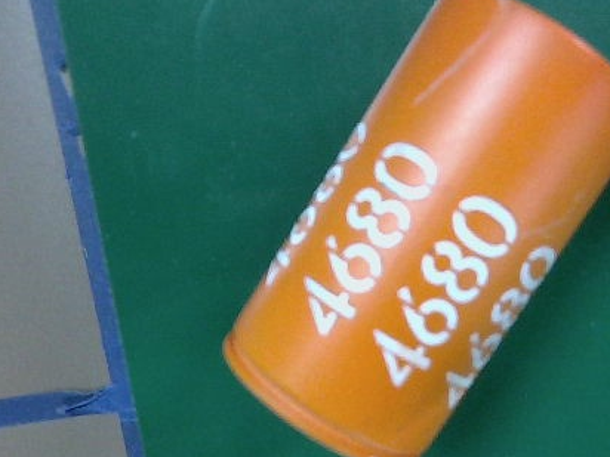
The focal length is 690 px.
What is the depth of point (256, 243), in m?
0.152
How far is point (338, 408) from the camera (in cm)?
11.7
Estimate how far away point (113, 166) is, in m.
0.151
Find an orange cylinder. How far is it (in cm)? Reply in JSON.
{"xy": [501, 124], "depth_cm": 11.2}
